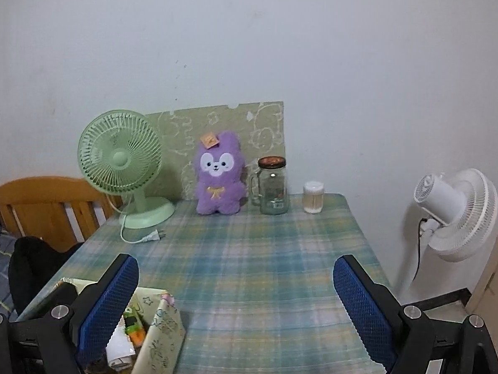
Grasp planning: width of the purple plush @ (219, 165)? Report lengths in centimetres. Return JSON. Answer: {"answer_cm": 11.9}
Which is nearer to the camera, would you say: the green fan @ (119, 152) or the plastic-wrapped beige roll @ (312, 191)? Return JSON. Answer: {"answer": "green fan"}
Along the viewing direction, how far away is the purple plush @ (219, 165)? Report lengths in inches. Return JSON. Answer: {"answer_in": 26.7}
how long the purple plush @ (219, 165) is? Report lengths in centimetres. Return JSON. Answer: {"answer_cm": 21.9}
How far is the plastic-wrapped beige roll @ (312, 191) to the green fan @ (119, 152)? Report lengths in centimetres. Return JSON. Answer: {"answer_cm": 47.9}
